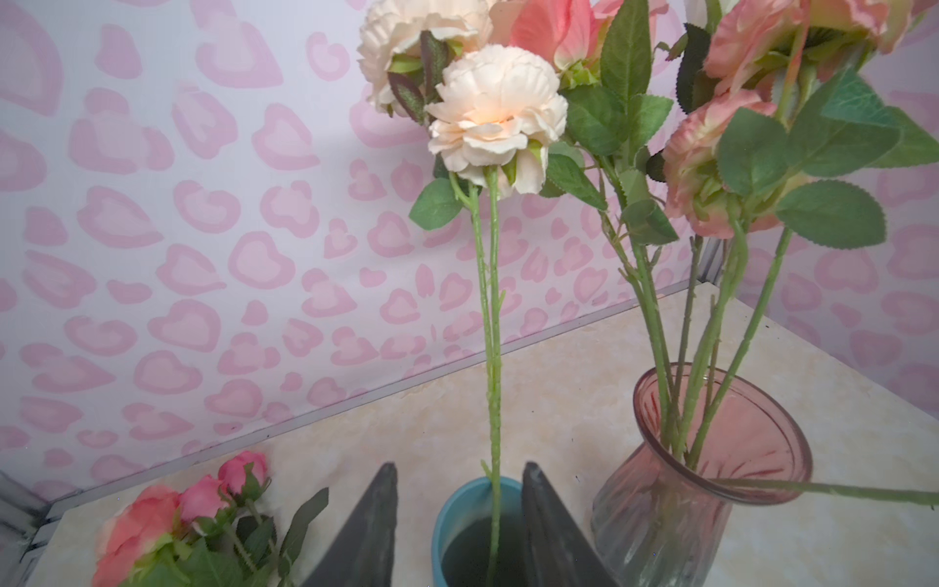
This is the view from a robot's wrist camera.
From the camera's view, which of left or right makes the statement 'the pink vase seen at x=660, y=516 lies to the ___ of the blue vase seen at x=464, y=514' true?
Answer: Right
If a plan requires the pink vase seen at x=660, y=516 to be left of the gripper in the camera view, is that requirement met?
Answer: No
With only the camera's flash as light, would the pink vase seen at x=660, y=516 receive more flash light than the rose seen at x=500, y=115?
Answer: No
